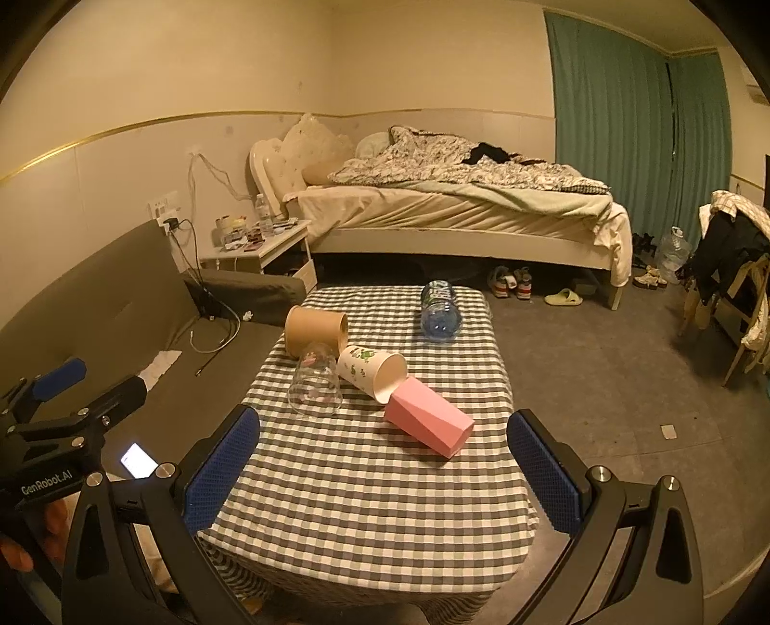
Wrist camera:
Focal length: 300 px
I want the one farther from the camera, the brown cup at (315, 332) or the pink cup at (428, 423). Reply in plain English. For the brown cup at (315, 332) versus the pink cup at (428, 423), the deeper object is the brown cup.
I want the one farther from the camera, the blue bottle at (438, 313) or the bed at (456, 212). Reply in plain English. For the blue bottle at (438, 313) versus the bed at (456, 212), the deeper object is the bed.
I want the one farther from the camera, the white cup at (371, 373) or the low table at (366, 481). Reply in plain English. For the white cup at (371, 373) versus the low table at (366, 481), the deeper object is the white cup.
